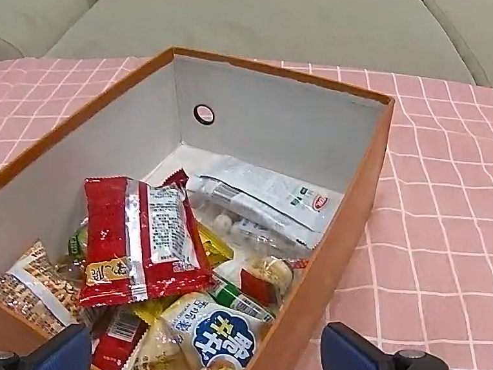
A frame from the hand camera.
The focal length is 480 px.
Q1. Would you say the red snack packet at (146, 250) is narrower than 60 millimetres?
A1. No.

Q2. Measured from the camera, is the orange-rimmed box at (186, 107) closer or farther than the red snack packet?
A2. farther

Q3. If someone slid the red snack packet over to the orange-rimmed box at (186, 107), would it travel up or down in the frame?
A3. up

